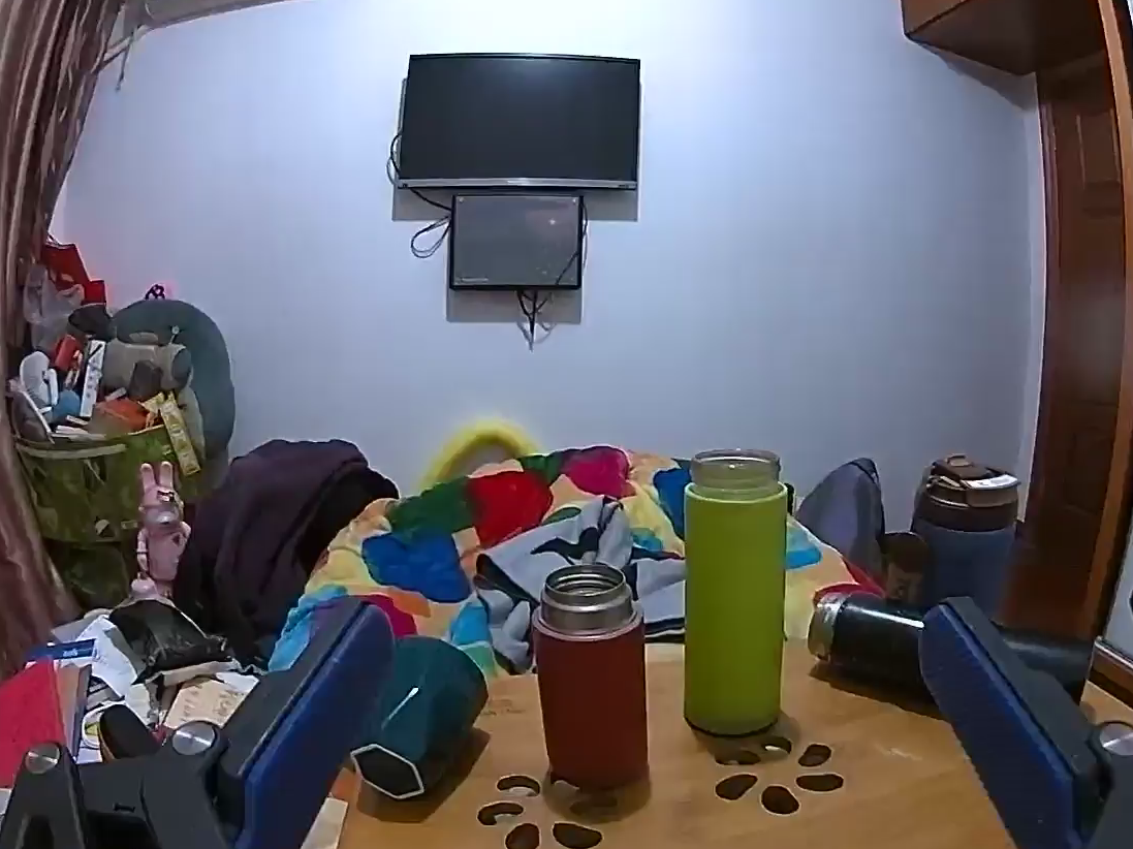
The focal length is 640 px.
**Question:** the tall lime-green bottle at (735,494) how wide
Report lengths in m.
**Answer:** Around 0.059 m

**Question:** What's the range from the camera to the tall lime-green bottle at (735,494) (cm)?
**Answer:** Around 35.9 cm

